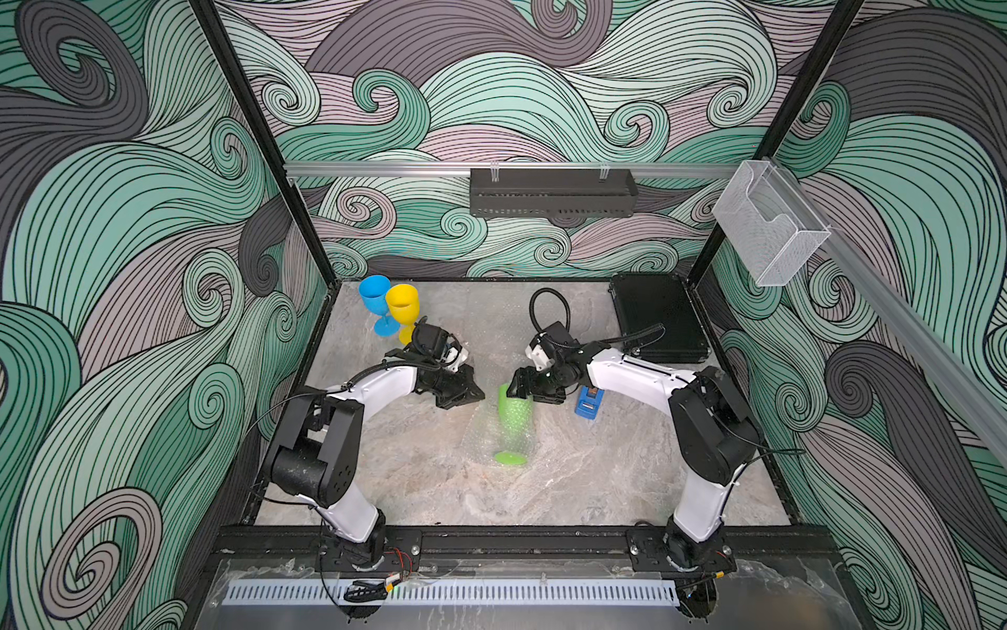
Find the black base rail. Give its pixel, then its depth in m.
(526, 542), 0.764 m
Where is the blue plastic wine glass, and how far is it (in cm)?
(372, 288), 99.2 cm
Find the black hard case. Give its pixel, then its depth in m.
(659, 323), 0.632 m
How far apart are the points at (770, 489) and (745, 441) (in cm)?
54.6
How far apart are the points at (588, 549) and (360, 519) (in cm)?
45.1
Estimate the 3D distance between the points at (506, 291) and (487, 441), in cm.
48.5
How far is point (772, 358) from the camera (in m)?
0.94
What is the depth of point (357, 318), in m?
1.14
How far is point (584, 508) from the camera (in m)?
0.80
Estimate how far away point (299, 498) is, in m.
0.47
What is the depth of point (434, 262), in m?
1.23
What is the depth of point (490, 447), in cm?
88.6
